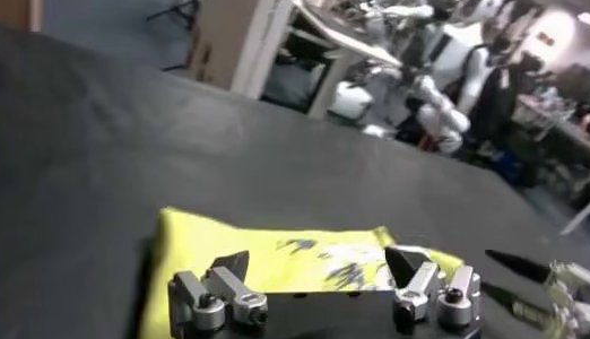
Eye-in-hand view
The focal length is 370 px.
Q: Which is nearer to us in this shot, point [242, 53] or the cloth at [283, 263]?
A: cloth at [283, 263]
